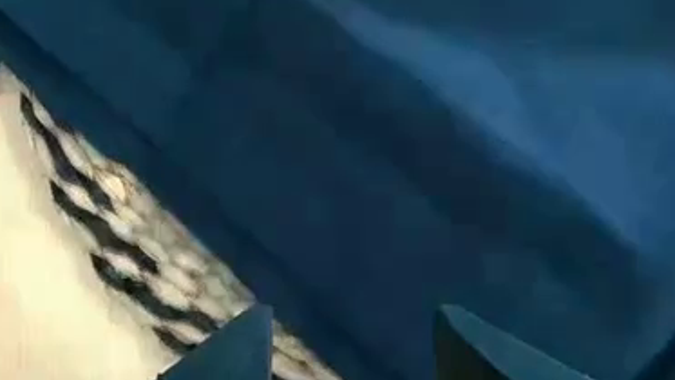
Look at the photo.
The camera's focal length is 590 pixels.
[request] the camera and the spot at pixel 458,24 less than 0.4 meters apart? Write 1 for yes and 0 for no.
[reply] 1
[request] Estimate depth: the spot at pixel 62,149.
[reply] 15.4 centimeters
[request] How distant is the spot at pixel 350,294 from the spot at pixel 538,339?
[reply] 4.9 centimeters
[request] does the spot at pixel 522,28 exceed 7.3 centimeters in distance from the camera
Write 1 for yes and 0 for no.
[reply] 1
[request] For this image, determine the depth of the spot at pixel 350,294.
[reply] 13.8 centimeters
